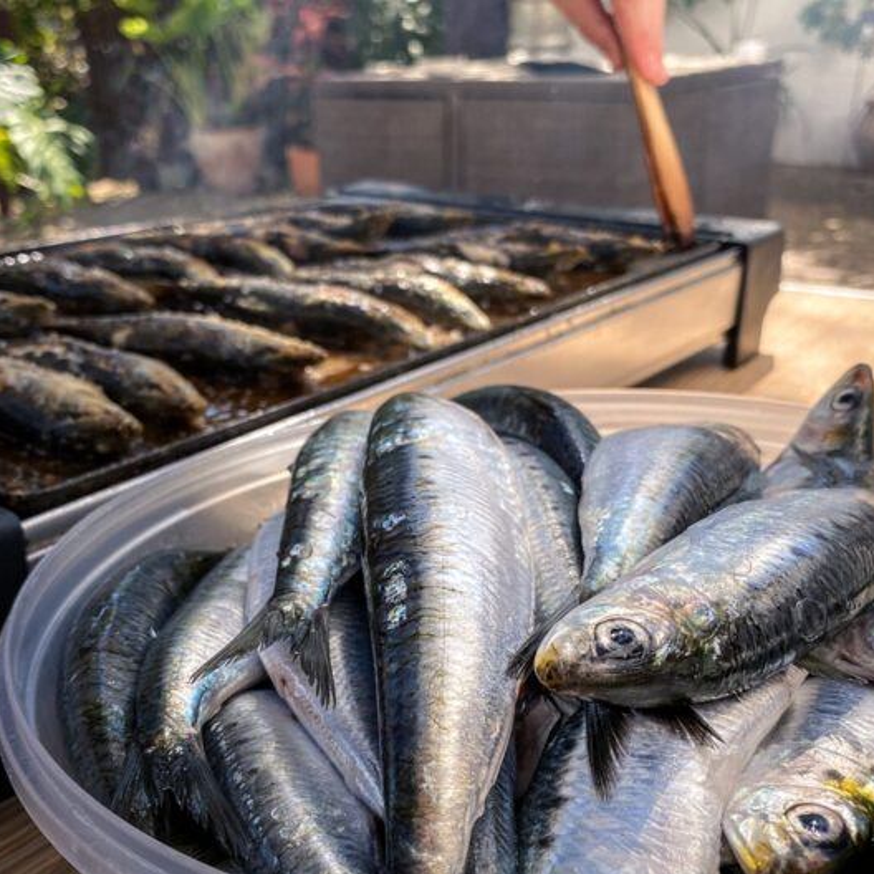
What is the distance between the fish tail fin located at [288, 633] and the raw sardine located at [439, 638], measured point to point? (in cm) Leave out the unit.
4.3
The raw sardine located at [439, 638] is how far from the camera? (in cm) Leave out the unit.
40.1
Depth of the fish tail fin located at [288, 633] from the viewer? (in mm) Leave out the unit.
422
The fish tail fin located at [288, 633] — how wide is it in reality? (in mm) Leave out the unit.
26
